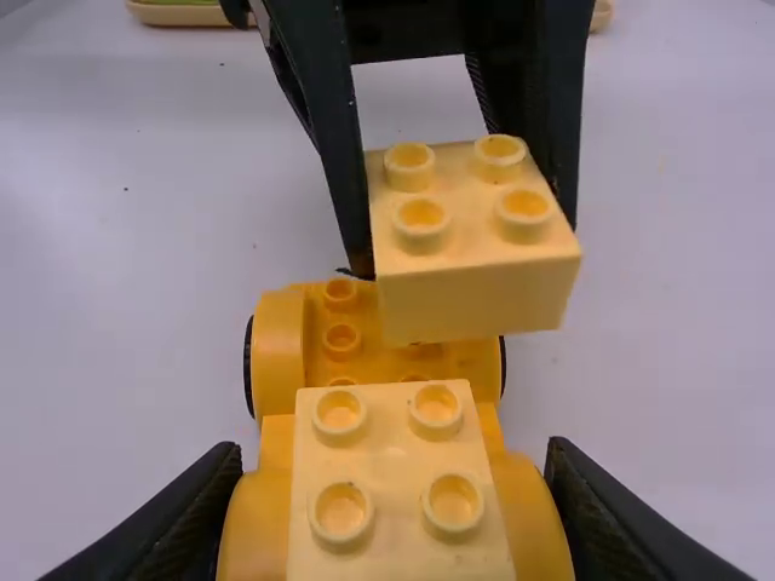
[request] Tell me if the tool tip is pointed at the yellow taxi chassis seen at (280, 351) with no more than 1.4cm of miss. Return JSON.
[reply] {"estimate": false}
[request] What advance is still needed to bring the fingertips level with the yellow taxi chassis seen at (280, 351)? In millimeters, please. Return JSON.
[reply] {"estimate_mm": 15}
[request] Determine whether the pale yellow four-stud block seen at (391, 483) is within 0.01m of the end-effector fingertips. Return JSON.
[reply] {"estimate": false}
